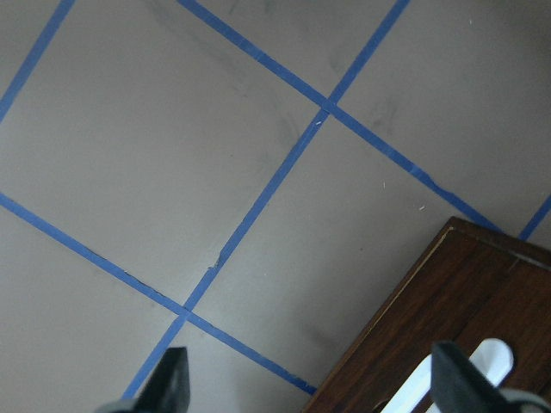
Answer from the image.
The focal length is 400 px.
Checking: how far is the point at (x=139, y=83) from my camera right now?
Approx. 35.7 cm
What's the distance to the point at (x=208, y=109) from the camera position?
Approx. 36.5 cm
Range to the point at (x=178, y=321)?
Approx. 39.5 cm
